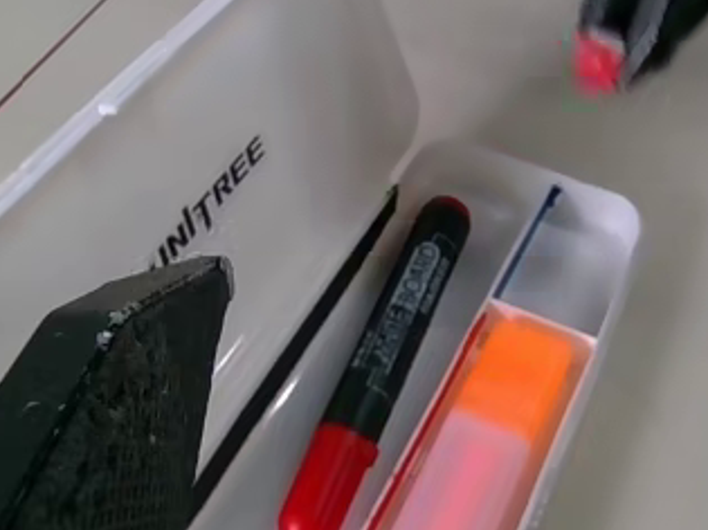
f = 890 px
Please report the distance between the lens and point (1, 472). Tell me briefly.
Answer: Depth: 0.064 m.
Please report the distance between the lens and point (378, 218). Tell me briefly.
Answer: Depth: 0.303 m.
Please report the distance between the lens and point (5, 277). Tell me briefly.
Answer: Depth: 0.195 m.
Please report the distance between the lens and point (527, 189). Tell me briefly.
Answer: Depth: 0.319 m.
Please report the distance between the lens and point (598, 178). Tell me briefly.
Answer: Depth: 0.328 m.
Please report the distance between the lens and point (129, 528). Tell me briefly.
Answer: Depth: 0.077 m.
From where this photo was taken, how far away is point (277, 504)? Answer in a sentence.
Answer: It's 0.256 m away.
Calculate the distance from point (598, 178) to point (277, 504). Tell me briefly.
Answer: ~0.168 m
